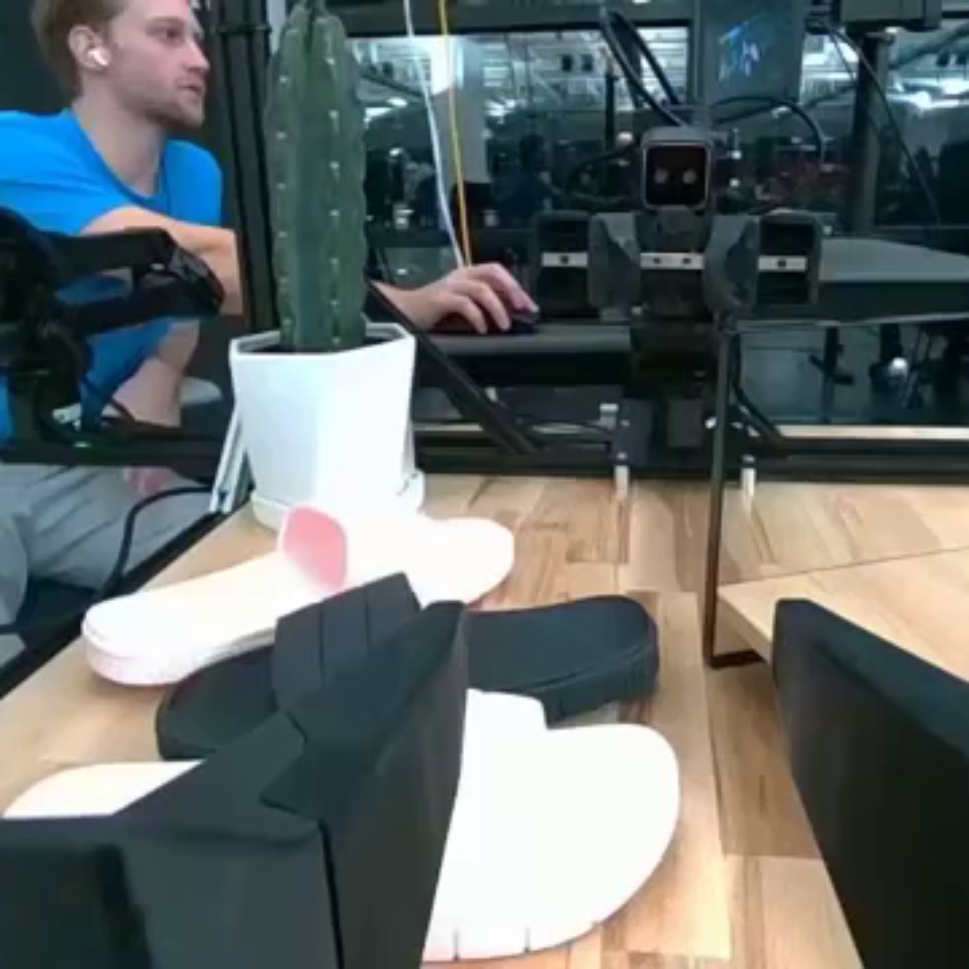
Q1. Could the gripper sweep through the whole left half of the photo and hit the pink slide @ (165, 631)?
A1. yes

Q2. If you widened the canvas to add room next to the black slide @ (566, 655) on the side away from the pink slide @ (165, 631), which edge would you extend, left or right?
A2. right

